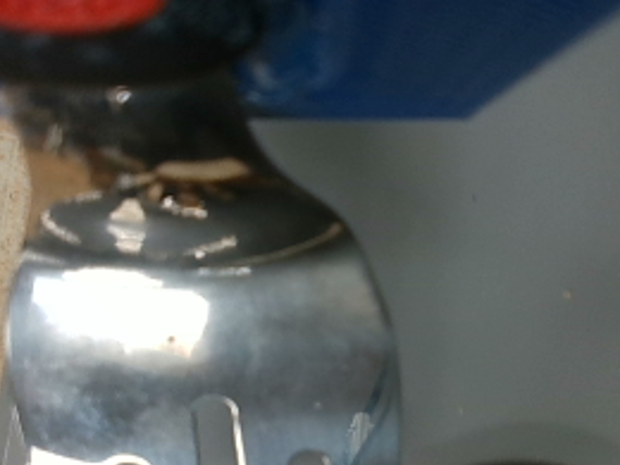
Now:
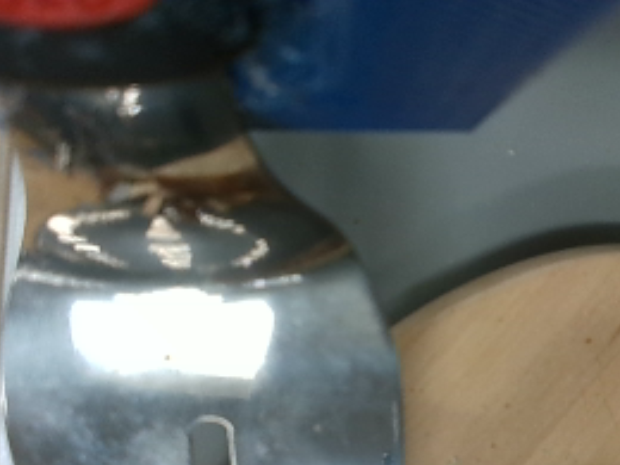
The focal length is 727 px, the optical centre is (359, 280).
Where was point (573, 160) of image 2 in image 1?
[507, 421]
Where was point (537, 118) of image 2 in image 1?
[484, 391]
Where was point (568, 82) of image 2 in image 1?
[509, 367]
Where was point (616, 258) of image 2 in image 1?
out of view
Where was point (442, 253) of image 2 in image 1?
out of view
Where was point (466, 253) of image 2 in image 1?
out of view
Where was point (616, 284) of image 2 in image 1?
out of view
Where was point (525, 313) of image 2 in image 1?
out of view
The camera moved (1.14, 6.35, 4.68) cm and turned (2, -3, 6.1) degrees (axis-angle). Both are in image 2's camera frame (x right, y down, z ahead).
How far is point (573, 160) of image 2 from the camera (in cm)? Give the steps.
Same point in image 1: (507, 421)
Lens distortion: small
With the camera's turn undone = (507, 421) rotated by (-2, 3, -6.1) degrees = (564, 430)
Parallax in y = 430 − 160 = 270 px
Pixels from centre = 430 − 280 = 150 px
Depth = (focal length × move down − pixels from centre × move ahead) ÷ parallax = (727 × 6.35 − 150 × 4.68) ÷ 270 = (4616.45 − 702) ÷ 270 = 3914.45 ÷ 270 = 14.5 cm
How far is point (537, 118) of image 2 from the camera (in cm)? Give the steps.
Same point in image 1: (484, 391)
Lens distortion: small
With the camera's turn undone = (484, 391) rotated by (-2, 3, -6.1) degrees = (537, 402)
Parallax in y = 402 − 118 = 284 px
Pixels from centre = 402 − 280 = 122 px
Depth = (focal length × move down − pixels from centre × move ahead) ÷ parallax = (727 × 6.35 − 122 × 4.68) ÷ 284 = (4616.45 − 570.96) ÷ 284 = 4045.49 ÷ 284 = 14.2 cm
